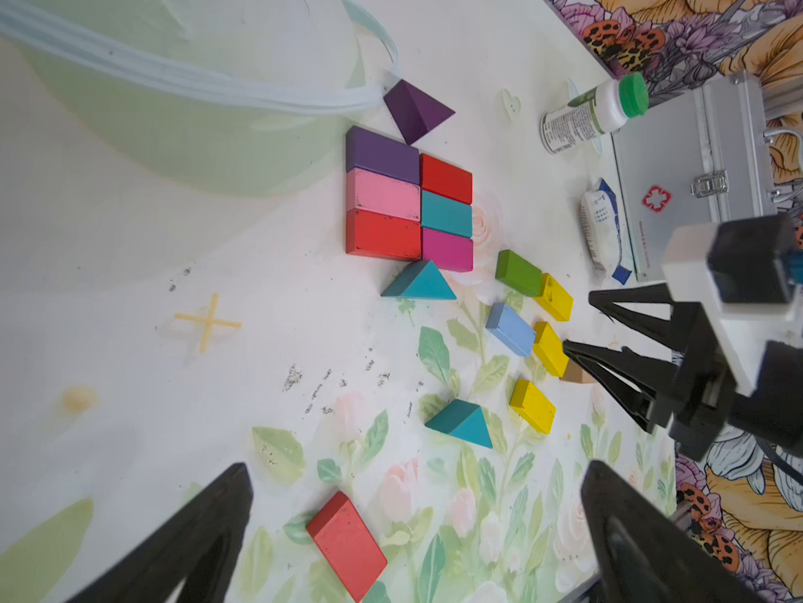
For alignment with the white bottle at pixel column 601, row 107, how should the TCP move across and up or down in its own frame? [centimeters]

Right by 19.8 cm and up by 9.0 cm.

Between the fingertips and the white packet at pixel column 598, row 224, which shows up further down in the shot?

The fingertips.

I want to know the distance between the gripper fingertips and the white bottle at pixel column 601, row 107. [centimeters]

About 41.4 cm.

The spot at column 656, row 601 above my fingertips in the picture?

No.

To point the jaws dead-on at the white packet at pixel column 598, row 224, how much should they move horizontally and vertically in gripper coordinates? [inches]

Right by 9.4 in and down by 1.6 in.

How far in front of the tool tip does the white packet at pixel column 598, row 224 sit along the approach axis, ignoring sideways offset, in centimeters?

About 37.8 cm.

